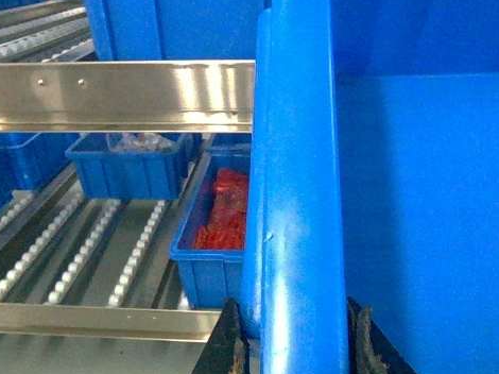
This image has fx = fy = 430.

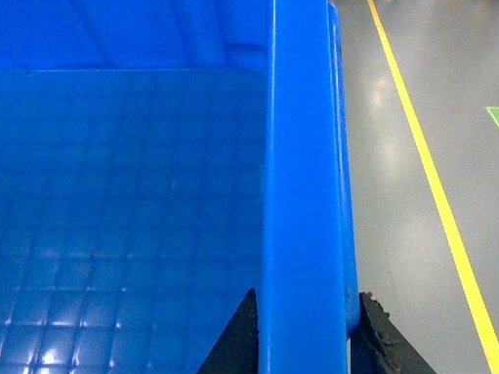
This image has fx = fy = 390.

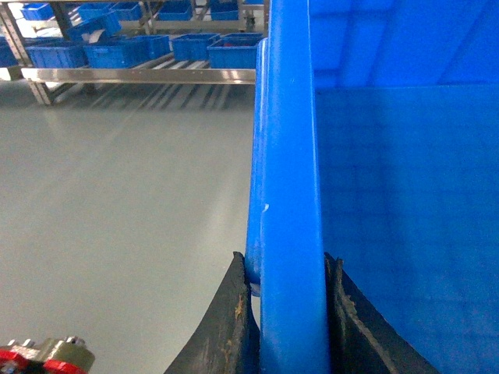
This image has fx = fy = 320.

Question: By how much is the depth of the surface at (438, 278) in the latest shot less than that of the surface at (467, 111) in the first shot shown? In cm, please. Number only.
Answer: 6.3

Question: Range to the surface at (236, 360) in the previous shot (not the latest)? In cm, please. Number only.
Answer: 6.6

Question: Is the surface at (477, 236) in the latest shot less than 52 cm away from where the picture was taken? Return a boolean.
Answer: true

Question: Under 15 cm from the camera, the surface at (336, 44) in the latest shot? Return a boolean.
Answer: false

